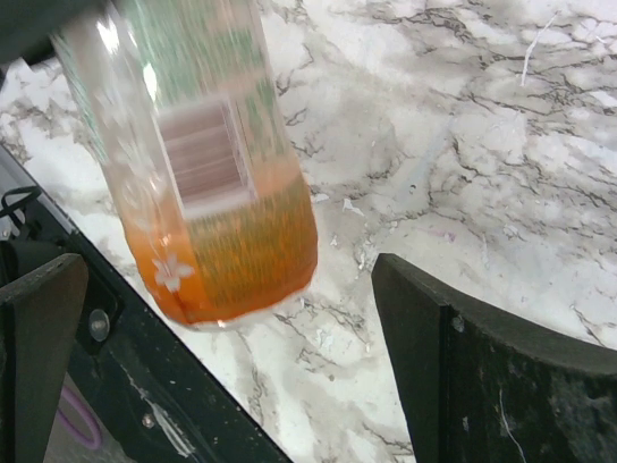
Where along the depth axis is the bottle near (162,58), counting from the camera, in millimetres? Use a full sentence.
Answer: From the viewpoint of this photo, the bottle near (162,58) is 138mm away.
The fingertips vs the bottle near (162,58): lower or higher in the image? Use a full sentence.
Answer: In the image, the fingertips appear lower than the bottle near (162,58).
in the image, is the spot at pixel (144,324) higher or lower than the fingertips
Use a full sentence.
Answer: The spot at pixel (144,324) is lower in the image.
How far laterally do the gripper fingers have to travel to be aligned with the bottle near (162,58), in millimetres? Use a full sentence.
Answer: The left/right gap between the gripper fingers and the bottle near (162,58) measures 17mm left.
